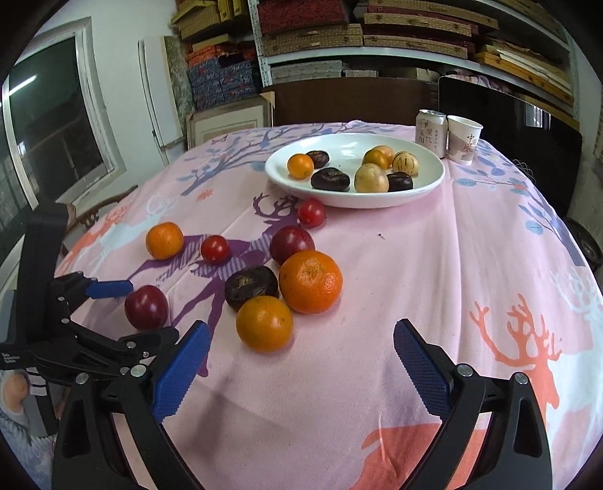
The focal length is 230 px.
If the photo is rotated 90 degrees clockwise, which ends up farther right: the orange at (265, 322) or the paper cup?
=> the paper cup
Suppose the photo is turned upside down. Does the paper cup end up nearer the bottom than the orange at (265, 322)?
=> yes
Measuring how far the orange at (265, 322) is from the paper cup, with the tape's end hooked on the paper cup, which way does the tape run across the photo: right or left?
=> left
Knock the orange at (265, 322) into the paper cup: which way does the paper cup go on camera, left or right?
=> right
